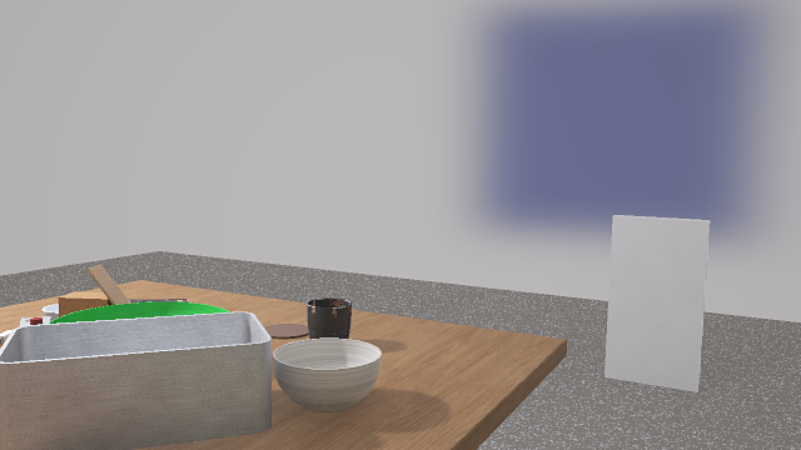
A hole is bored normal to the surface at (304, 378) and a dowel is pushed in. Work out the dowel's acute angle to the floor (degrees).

roughly 5°

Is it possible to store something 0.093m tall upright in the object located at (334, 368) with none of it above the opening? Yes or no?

no

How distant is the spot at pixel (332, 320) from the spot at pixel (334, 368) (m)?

roughly 0.165m

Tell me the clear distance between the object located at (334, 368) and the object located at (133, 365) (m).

roughly 0.011m

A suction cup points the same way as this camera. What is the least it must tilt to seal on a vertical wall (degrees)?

roughly 6°

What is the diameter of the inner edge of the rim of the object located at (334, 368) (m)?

roughly 0.125m

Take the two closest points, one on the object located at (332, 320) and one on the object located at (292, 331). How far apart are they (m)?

roughly 0.036m

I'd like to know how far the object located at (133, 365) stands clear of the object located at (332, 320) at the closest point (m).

roughly 0.184m

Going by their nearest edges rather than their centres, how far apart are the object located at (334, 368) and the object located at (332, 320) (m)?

roughly 0.152m

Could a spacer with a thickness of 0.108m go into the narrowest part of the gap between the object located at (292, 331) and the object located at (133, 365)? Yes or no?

yes

